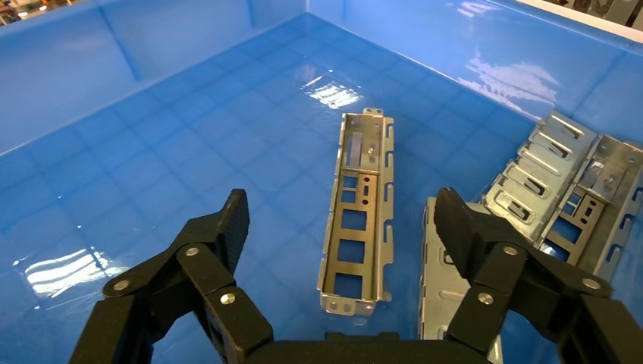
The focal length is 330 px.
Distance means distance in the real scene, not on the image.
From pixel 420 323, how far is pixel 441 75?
21.5 centimetres

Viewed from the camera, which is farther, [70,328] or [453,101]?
[453,101]

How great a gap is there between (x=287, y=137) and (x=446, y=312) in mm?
154

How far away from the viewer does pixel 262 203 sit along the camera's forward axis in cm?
20.8

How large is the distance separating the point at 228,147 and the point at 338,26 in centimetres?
18.7

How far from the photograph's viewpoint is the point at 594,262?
0.570ft

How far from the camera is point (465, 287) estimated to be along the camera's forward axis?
0.161 meters

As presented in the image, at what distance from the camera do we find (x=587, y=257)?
0.180 metres

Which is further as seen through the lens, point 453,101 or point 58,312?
point 453,101

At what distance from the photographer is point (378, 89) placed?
27.5 cm

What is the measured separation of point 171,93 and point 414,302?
0.242 meters

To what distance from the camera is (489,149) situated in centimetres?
23.4

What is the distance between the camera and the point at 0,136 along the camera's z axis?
0.735 ft

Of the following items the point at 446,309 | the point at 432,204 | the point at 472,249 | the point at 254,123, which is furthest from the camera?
the point at 254,123

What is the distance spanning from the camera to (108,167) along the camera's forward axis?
22.5 cm

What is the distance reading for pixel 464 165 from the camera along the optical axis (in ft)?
0.738

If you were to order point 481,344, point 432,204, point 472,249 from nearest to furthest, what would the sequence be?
point 481,344 → point 472,249 → point 432,204

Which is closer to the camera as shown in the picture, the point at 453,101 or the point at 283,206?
the point at 283,206

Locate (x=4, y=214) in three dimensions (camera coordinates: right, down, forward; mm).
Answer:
(-196, 17, 202)

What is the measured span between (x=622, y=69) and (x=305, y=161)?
0.208 meters

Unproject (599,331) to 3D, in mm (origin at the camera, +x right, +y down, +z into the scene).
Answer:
(68, 36, 80)

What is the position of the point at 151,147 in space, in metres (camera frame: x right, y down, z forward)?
(-0.123, -0.028, 0.236)

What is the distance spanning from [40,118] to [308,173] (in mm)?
197
